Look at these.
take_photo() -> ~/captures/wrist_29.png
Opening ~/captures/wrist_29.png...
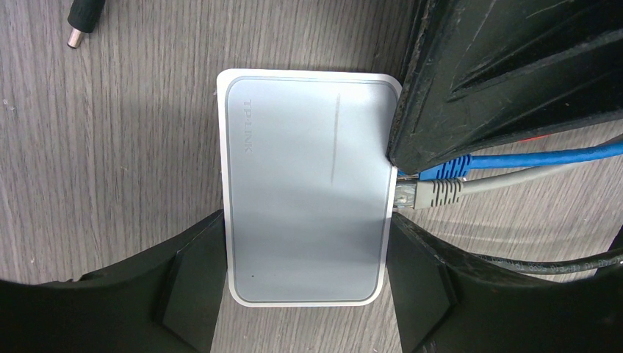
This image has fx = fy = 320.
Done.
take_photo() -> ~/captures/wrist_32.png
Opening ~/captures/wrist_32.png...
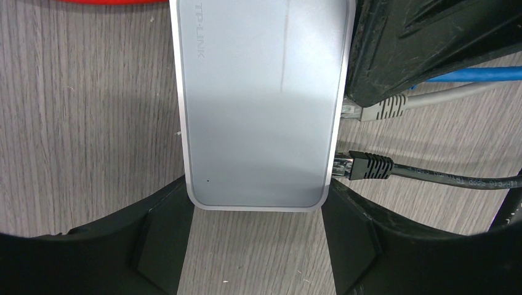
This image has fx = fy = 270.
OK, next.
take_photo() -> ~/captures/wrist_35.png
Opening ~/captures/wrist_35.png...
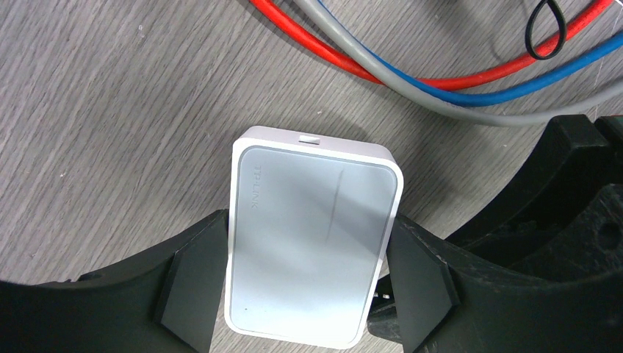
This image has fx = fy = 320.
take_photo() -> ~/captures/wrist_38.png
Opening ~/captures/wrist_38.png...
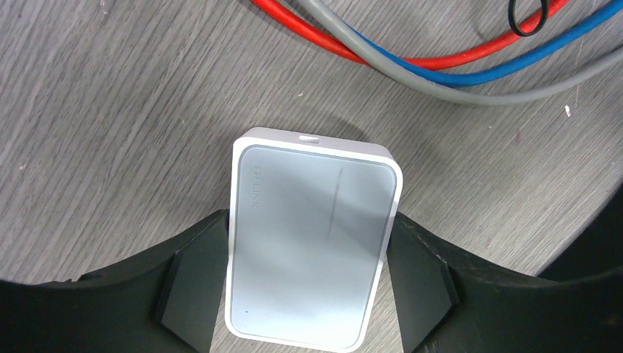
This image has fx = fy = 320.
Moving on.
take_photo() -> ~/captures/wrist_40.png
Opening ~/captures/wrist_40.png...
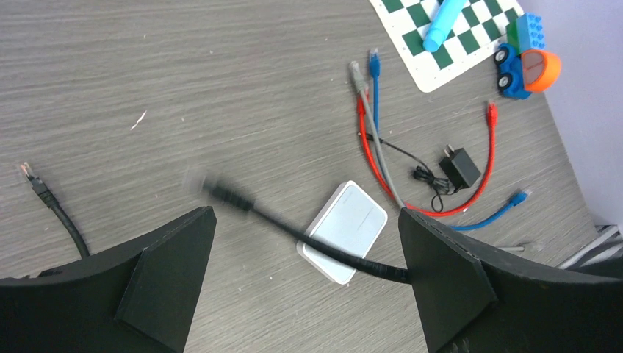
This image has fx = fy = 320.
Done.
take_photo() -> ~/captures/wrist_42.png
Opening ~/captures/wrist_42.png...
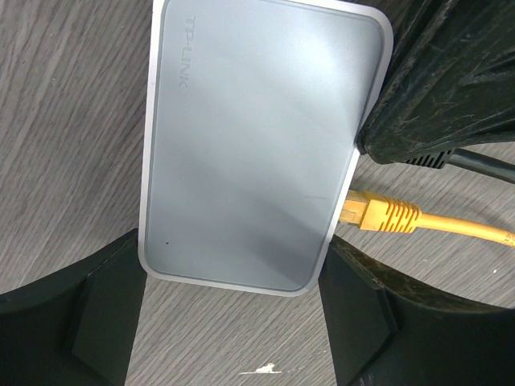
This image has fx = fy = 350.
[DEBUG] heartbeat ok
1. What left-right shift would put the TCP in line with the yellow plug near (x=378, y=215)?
right: 0.056 m
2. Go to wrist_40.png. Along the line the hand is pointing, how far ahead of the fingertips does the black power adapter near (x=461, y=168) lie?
0.214 m
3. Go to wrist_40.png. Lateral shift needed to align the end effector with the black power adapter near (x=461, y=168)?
right: 0.216 m
